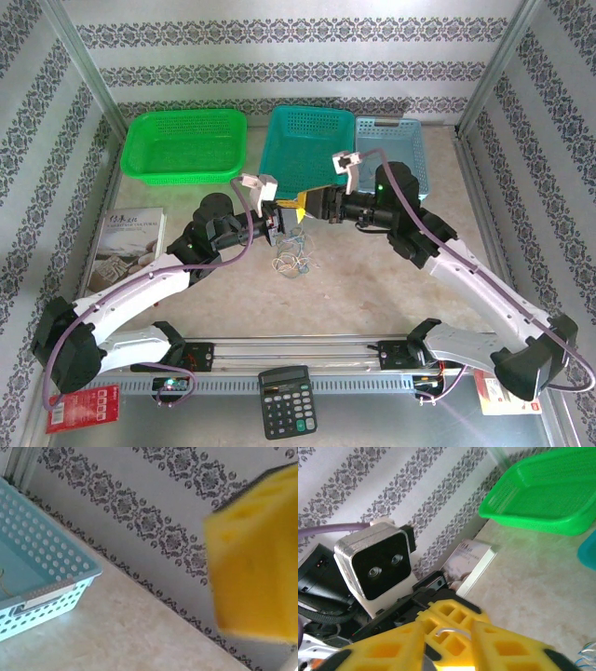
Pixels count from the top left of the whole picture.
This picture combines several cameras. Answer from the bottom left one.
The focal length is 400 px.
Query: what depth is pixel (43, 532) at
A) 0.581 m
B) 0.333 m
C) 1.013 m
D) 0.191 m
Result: A) 0.581 m
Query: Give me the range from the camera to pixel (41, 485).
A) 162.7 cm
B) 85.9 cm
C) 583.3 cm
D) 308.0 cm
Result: B) 85.9 cm
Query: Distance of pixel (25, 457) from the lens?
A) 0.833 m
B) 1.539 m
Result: A) 0.833 m
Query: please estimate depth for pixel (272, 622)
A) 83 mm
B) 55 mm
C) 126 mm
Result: A) 83 mm
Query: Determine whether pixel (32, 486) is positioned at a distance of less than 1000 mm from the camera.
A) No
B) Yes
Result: B) Yes
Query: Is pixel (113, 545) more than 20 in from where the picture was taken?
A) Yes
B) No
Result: A) Yes
